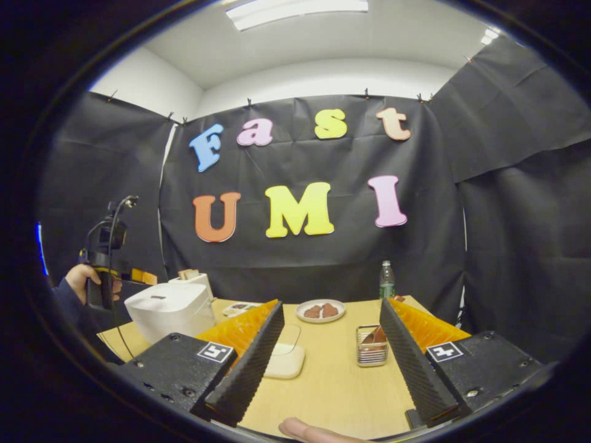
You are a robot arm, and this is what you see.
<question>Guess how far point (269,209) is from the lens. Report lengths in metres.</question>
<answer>1.063 m, roughly.</answer>
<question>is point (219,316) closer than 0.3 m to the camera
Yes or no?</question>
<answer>No.</answer>
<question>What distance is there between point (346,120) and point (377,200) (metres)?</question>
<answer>About 0.635 m.</answer>
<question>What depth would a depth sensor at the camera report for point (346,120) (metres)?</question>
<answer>About 1.083 m.</answer>
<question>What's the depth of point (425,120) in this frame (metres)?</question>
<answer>I'd estimate 0.966 m.</answer>
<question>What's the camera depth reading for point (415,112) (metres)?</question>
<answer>Somewhere near 0.996 m.</answer>
